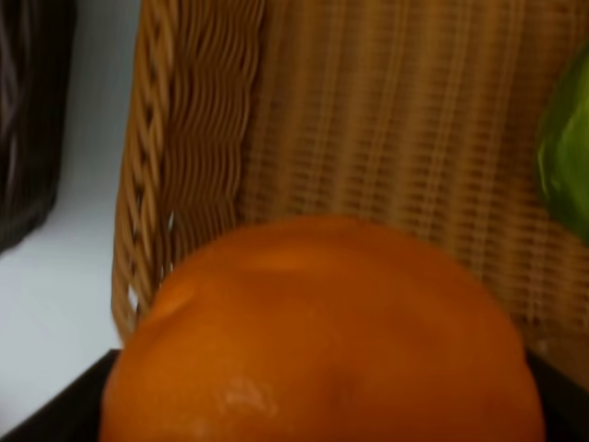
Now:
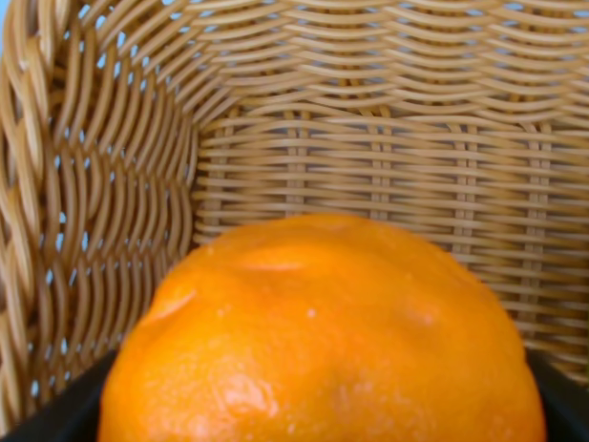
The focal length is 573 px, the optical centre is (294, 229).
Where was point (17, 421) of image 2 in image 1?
on the gripper
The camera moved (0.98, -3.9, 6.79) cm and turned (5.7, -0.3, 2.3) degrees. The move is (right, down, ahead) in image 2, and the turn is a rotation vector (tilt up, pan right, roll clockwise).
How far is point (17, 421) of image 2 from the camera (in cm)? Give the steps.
In image 1: it moves with the camera, so can't triangulate
Depth ≈ 8.9 cm
